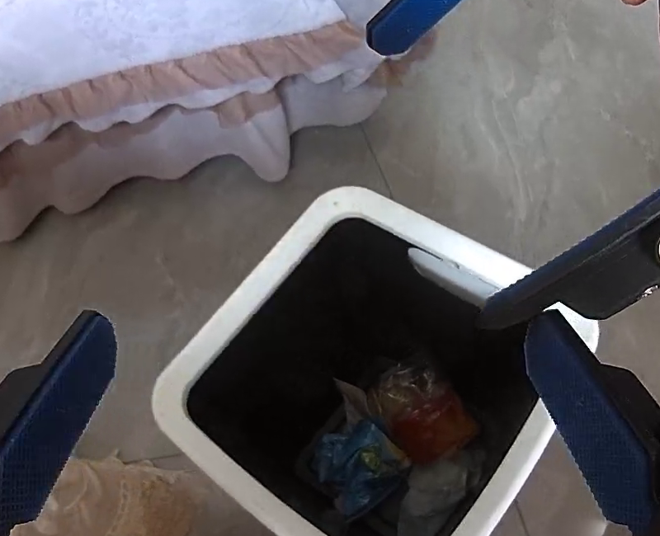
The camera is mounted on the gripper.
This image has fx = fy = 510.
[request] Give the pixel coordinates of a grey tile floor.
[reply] column 520, row 90
